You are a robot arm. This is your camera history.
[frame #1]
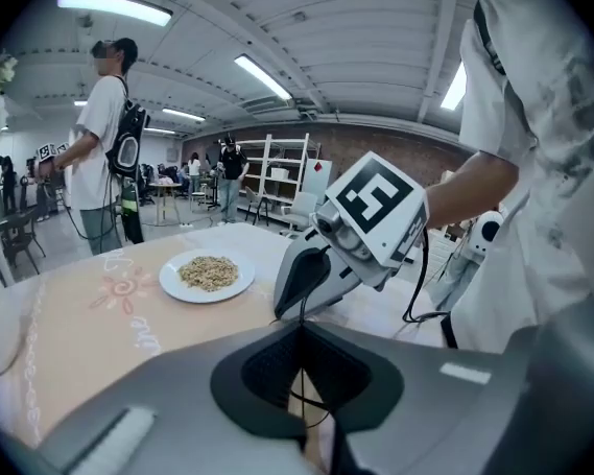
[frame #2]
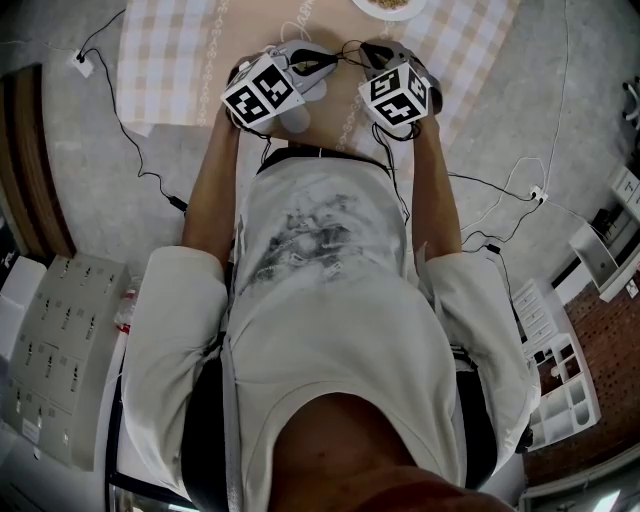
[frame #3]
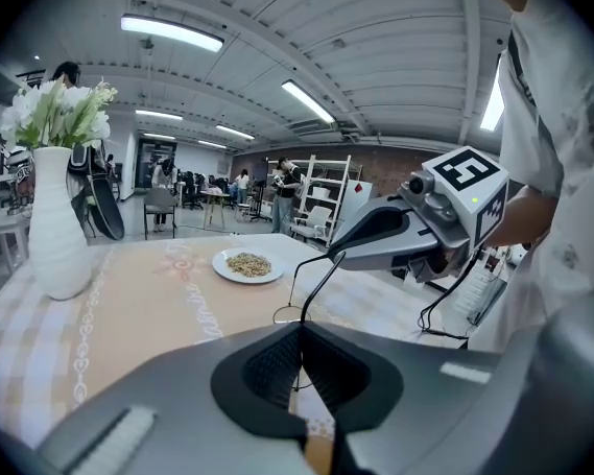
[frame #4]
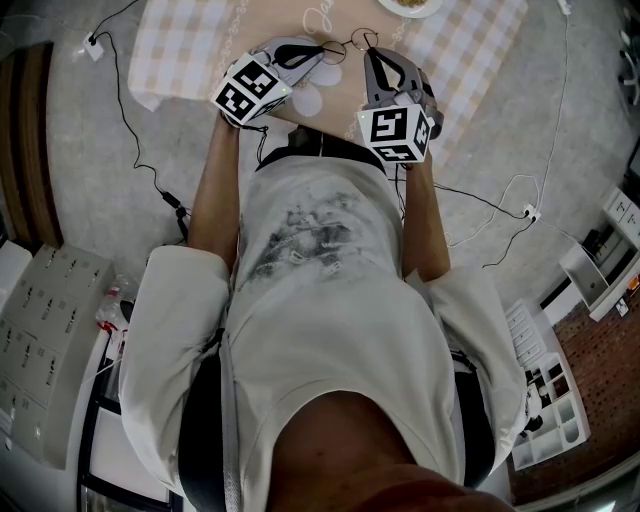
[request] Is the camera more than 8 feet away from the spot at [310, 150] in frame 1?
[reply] Yes.
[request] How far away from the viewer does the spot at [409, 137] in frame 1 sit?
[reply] Around 8.1 feet.
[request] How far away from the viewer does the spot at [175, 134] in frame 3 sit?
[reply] Around 13.6 feet.
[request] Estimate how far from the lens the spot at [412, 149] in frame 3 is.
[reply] Around 8.6 feet.
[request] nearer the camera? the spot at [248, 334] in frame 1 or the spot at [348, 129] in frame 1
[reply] The spot at [248, 334] in frame 1.
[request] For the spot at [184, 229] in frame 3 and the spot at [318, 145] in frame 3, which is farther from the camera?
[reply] The spot at [318, 145] in frame 3.
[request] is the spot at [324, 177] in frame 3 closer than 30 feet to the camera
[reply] Yes.
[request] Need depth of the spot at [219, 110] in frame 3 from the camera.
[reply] Around 10.5 feet.
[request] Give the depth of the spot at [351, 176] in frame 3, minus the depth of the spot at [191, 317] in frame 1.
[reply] 11.1 feet.
